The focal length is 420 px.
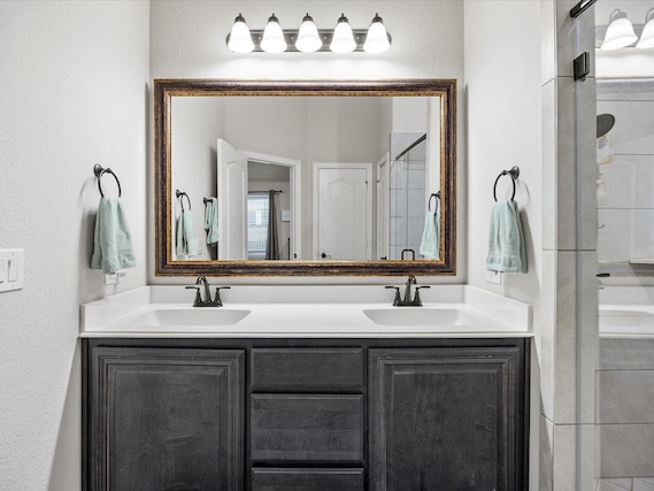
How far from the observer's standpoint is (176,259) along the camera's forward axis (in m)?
2.15

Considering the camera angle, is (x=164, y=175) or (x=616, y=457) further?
(x=164, y=175)

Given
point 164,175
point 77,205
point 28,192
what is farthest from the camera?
point 164,175

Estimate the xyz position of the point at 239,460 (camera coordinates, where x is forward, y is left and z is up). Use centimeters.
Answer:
(151, 31, -77)

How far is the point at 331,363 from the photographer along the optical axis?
5.05 feet

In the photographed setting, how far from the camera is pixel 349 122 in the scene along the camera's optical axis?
7.12 feet

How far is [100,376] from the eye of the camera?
1.52m

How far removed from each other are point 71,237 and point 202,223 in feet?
2.49

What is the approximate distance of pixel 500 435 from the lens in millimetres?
1549

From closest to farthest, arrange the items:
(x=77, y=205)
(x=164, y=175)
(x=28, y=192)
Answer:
(x=28, y=192) < (x=77, y=205) < (x=164, y=175)

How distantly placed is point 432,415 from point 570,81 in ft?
4.00

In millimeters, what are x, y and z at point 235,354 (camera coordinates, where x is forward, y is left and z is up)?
(1520, 333, -394)

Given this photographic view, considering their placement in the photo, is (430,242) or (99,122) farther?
(430,242)

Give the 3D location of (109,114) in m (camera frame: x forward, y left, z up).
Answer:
(1.71, 0.89, 0.54)

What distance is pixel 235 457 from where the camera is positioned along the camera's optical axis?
151cm

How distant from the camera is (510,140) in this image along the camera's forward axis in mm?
1682

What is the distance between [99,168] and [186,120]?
0.67m

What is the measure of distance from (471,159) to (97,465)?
2.06m

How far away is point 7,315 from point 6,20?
785 millimetres

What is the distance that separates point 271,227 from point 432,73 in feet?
3.71

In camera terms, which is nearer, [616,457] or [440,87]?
[616,457]

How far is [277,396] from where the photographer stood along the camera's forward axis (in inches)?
59.9

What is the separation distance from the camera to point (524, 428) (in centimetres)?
155
